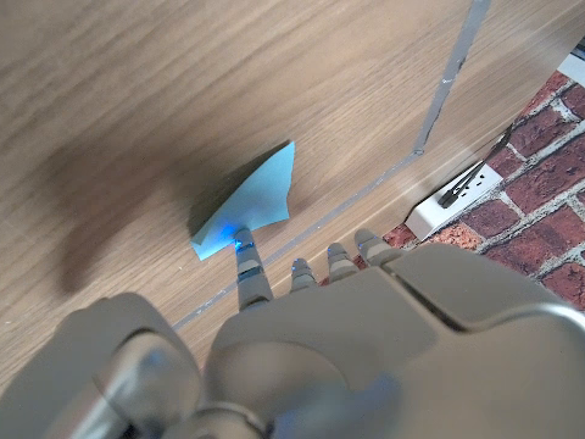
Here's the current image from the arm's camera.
Operator: Along the viewing direction, how far away is the sticky note at column 248, row 204?
A) 18.0 cm
B) 9.2 cm
Robot: A)
Operator: Report the depth value at point column 446, row 173.
A) 47.4 cm
B) 68.9 cm
Robot: A)
Operator: which is nearer, point column 141, row 126 or point column 319, row 238
A) point column 141, row 126
B) point column 319, row 238
Robot: A)
Operator: depth from camera for point column 258, row 60
A) 11.4 cm
B) 24.4 cm
Robot: A)
Operator: Looking at this photo, what's the depth of point column 100, row 245?
A) 13.2 cm
B) 19.2 cm
C) 9.1 cm
Robot: A)
Operator: What's the distance from my viewpoint to point column 430, row 170?
A) 11.7 cm
B) 21.7 cm
C) 40.4 cm
Robot: C)
